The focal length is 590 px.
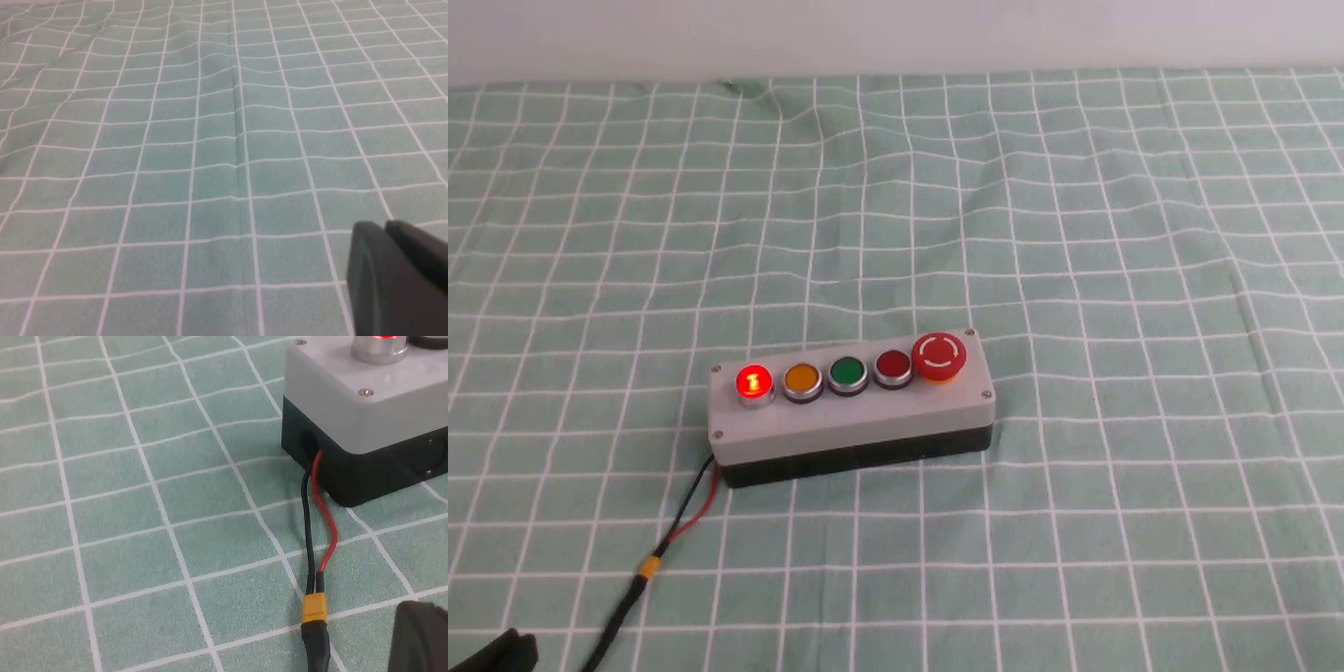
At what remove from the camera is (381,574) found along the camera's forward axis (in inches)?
11.11

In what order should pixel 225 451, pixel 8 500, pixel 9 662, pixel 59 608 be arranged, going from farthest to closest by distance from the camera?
pixel 225 451, pixel 8 500, pixel 59 608, pixel 9 662

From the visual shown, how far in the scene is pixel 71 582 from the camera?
28.4 cm

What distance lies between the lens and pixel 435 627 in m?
0.101

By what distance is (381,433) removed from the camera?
29.4 cm

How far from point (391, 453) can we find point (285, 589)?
9.2 centimetres

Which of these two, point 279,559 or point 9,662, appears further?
point 279,559

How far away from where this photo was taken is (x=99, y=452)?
36.3cm

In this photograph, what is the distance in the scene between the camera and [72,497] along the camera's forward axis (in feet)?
1.088

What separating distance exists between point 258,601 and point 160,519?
0.076m

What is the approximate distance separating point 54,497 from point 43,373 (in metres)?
0.143

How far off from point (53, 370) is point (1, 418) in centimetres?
6.6

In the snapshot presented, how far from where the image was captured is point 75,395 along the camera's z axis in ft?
1.358

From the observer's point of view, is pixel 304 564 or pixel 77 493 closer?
pixel 304 564

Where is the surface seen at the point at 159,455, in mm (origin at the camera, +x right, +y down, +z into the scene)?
(-39, -30, 359)

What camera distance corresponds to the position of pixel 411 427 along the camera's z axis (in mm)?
301

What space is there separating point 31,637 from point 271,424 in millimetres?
199

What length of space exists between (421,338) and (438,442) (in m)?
0.054

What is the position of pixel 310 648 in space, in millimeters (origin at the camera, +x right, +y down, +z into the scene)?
(36, 60, 248)

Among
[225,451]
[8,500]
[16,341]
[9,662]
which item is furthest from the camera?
[16,341]

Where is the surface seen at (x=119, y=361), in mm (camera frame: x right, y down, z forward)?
(-79, -107, 449)

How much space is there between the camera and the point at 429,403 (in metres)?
0.297

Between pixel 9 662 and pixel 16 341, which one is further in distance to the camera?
pixel 16 341
